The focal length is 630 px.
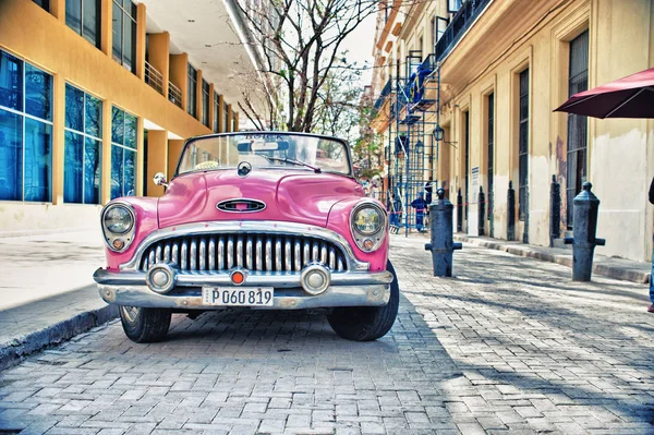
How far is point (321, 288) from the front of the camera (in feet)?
12.7

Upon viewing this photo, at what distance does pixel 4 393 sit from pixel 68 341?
127 cm

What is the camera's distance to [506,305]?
6.34m

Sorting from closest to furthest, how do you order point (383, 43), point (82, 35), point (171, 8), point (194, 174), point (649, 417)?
point (649, 417), point (194, 174), point (82, 35), point (171, 8), point (383, 43)

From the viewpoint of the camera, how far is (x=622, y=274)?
874cm

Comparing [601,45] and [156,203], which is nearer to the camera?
[156,203]

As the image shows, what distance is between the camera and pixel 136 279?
13.0 feet

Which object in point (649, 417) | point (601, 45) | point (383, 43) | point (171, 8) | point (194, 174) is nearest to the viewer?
point (649, 417)

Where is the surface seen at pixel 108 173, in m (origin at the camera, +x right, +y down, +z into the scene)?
(-6.24, -1.25, 17.88)

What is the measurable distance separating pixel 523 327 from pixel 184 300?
287cm

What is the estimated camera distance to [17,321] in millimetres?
4508

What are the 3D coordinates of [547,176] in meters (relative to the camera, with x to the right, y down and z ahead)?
(4.96, -0.93, 14.07)

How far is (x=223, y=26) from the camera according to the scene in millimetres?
23109

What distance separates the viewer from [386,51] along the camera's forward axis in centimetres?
3981

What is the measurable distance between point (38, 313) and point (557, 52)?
39.5 ft

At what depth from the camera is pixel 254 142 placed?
215 inches

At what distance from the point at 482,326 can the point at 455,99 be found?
18722 millimetres

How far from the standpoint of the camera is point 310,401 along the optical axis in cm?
317

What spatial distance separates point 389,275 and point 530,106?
40.5 feet

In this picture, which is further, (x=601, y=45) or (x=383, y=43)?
(x=383, y=43)

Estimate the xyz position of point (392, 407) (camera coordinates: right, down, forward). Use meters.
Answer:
(0.33, 0.94, 3.10)

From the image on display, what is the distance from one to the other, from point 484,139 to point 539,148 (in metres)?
4.77

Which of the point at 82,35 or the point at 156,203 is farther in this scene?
the point at 82,35
